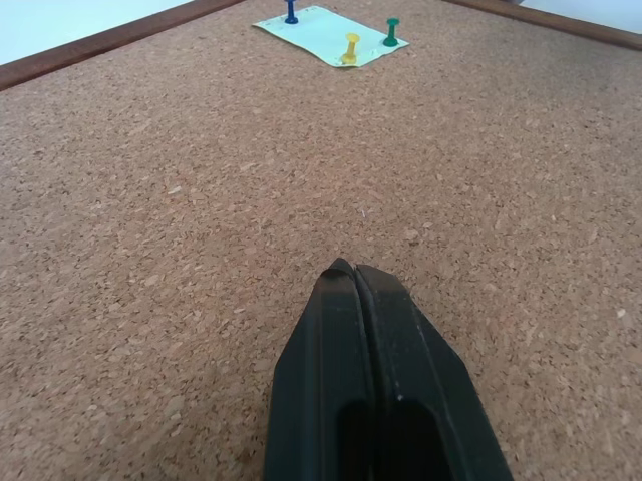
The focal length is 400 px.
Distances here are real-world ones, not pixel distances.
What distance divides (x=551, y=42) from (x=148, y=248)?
0.762ft

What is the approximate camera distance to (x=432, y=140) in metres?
0.150

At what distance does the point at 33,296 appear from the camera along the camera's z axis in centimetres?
10.2

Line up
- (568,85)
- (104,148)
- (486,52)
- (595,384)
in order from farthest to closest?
1. (486,52)
2. (568,85)
3. (104,148)
4. (595,384)

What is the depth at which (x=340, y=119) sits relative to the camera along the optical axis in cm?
15.8

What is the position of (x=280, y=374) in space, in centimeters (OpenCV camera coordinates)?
(-0.7, 2.4, 7.2)

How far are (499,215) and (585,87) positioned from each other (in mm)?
108

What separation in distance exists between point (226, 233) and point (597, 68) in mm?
202

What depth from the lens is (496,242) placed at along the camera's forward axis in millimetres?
118

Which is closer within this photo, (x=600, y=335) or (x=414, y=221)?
(x=600, y=335)

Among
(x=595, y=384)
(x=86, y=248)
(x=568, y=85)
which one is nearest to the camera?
(x=595, y=384)

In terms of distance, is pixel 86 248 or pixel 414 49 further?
pixel 414 49

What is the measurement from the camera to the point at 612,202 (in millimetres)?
130

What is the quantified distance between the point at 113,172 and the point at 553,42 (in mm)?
231

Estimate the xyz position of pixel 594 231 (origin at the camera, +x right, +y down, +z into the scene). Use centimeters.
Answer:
(8.6, -0.4, 12.1)

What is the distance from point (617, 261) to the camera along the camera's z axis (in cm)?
11.4

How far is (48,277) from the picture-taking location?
0.347 ft

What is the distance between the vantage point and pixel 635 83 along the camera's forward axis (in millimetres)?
184

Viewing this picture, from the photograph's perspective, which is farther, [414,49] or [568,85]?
[414,49]

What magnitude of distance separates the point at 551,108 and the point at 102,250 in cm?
18.2

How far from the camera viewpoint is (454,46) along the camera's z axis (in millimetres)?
206

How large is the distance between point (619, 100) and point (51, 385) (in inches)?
9.20

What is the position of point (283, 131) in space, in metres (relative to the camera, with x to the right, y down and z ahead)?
(-0.014, -0.043, 0.151)
